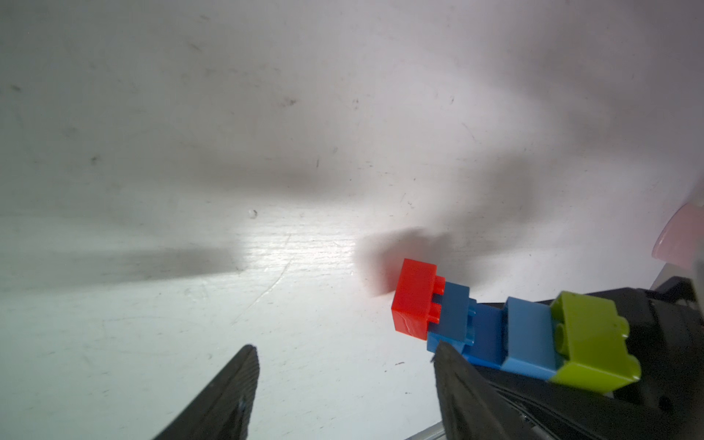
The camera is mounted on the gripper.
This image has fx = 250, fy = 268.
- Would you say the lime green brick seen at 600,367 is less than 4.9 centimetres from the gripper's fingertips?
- nope
